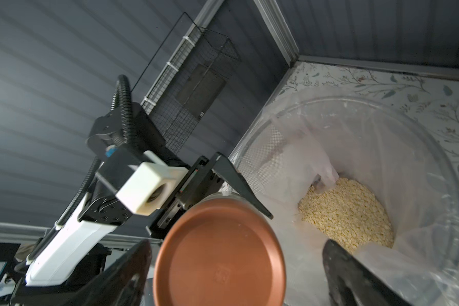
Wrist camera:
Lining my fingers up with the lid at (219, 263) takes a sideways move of 12 millimetres to the left.
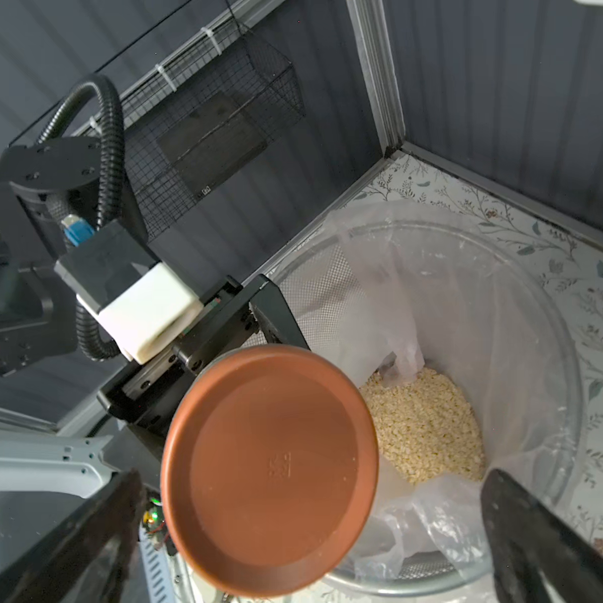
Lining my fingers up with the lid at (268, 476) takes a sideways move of 18 millimetres to the left.
